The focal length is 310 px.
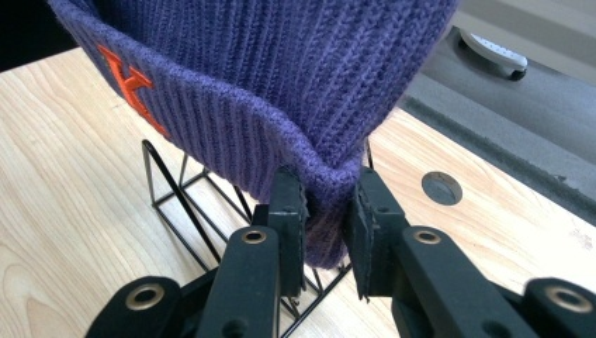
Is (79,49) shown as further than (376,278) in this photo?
Yes

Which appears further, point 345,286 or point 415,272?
point 345,286

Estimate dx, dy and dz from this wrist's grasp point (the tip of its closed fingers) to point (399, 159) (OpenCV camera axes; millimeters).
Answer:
(122, -18, 278)

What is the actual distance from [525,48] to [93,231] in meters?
1.346

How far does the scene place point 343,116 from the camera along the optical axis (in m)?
0.088

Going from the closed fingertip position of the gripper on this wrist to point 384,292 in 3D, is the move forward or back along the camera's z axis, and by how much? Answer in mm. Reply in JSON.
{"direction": "back", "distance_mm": 34}

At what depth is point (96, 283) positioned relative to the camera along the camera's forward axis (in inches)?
10.83

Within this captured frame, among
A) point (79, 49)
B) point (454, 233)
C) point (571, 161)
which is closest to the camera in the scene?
point (454, 233)

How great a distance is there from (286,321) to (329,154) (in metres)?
0.222

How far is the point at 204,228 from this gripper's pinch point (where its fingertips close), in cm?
23.4

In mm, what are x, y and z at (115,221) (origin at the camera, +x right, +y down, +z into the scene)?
(-187, 55, 313)

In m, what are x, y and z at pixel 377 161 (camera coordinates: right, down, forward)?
(0.101, -0.009, 0.385)

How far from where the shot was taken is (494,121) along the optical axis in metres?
1.312

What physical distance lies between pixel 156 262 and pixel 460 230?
12.51 inches

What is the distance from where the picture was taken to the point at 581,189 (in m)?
1.117

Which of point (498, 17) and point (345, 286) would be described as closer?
point (345, 286)

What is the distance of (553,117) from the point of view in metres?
1.352

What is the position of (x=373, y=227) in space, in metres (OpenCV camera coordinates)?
(0.018, 0.014, 0.073)

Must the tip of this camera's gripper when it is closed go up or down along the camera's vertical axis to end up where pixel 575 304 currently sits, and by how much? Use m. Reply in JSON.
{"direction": "down", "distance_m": 0.016}

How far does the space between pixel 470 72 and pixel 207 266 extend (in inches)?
65.22

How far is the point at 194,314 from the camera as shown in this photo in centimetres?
6.3

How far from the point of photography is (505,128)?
1.287 meters

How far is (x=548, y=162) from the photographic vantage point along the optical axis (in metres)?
1.186

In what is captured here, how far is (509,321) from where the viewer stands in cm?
4.6

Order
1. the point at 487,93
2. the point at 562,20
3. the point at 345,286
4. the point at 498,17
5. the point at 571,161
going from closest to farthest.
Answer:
the point at 345,286, the point at 562,20, the point at 498,17, the point at 571,161, the point at 487,93

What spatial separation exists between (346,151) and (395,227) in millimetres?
28

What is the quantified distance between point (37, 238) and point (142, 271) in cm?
11.3
